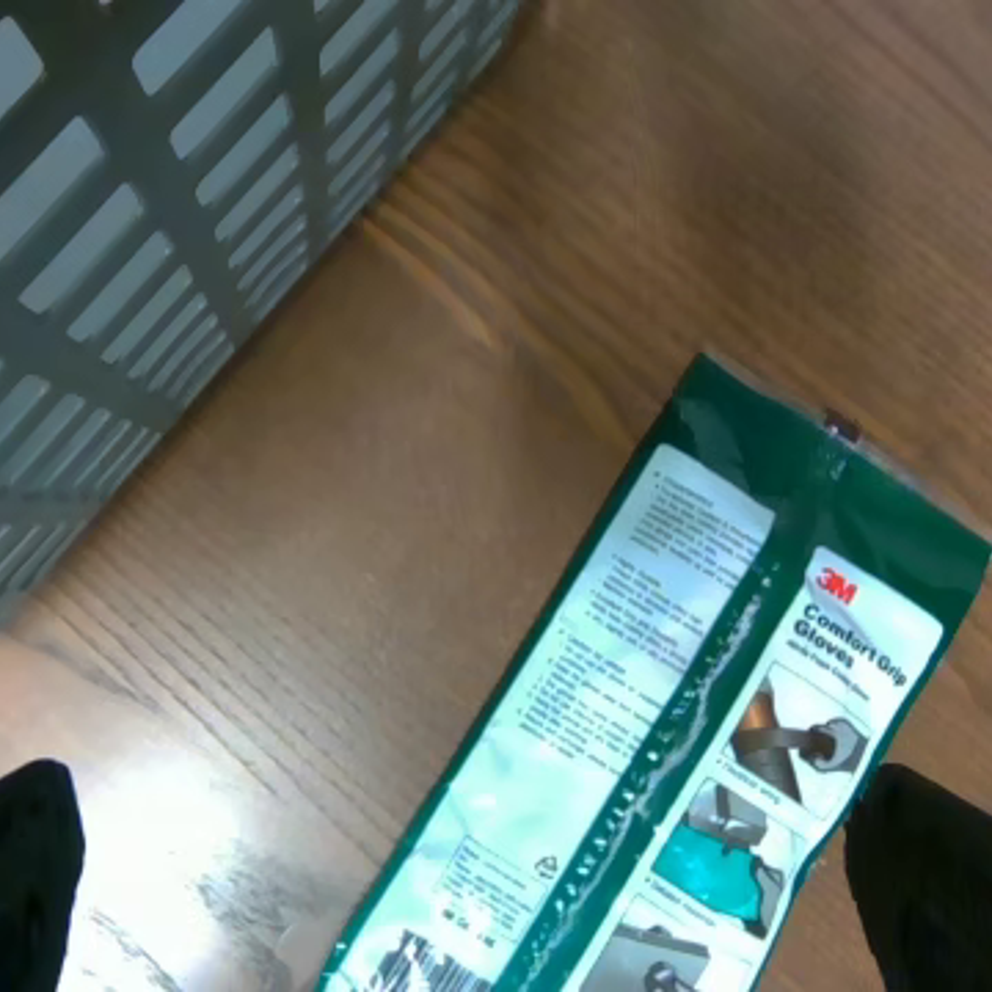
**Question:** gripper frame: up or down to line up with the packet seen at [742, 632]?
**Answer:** down

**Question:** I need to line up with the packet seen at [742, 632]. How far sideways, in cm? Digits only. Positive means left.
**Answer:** -10.4

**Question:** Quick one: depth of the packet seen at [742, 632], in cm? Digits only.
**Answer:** 32.7

